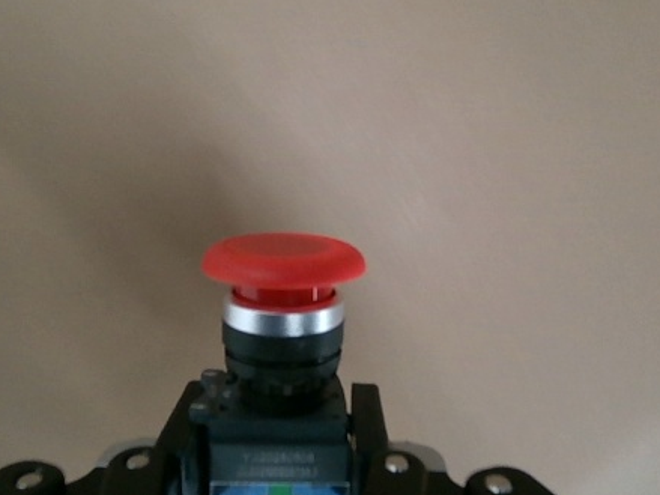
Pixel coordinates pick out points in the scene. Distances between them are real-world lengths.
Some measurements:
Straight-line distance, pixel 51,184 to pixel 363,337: seventeen centimetres.
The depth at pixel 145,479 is eleven centimetres.
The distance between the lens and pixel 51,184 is twenty-seven centimetres.
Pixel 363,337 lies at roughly thirty centimetres from the camera.
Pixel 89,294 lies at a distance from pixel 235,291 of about seventeen centimetres.
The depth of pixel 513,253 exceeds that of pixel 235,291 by sixteen centimetres.
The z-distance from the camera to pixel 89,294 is twenty-eight centimetres.
